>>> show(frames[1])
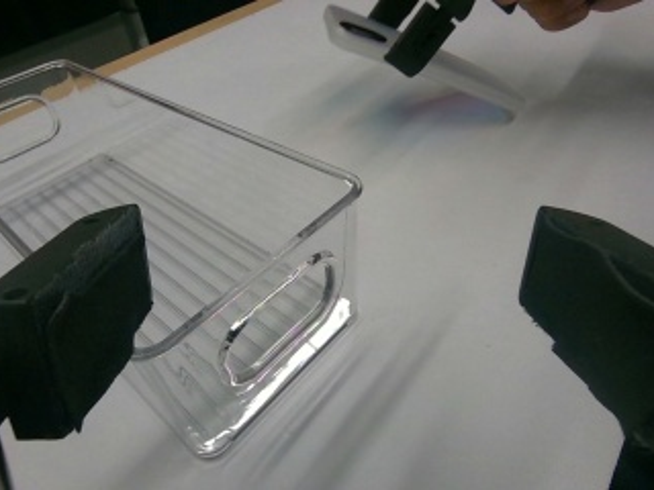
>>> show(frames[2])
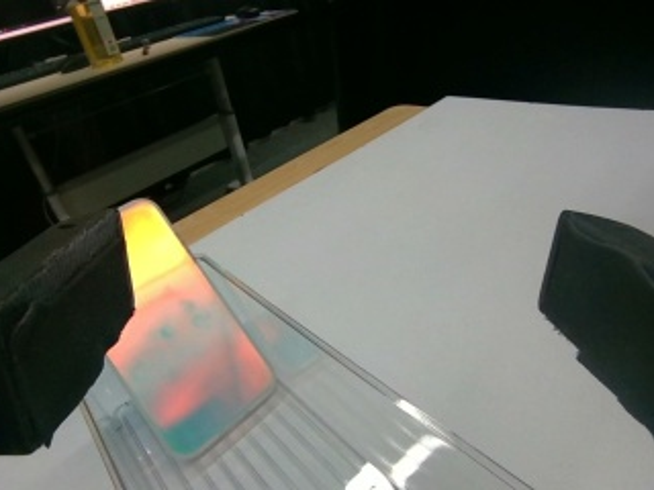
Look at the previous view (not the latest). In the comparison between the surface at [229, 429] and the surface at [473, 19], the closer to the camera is the surface at [229, 429].
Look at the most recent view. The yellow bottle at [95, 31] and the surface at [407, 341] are 120 cm apart.
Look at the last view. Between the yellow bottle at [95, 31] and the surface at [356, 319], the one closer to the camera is the surface at [356, 319].
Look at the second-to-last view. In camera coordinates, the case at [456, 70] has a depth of 31 cm.
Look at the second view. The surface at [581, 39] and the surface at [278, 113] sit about 184 cm from each other.
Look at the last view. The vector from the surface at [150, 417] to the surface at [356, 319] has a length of 15 cm.
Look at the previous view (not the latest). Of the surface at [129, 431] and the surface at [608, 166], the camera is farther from the surface at [608, 166].
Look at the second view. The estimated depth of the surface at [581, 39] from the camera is 95 cm.
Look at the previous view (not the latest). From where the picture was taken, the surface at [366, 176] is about 29 cm away.
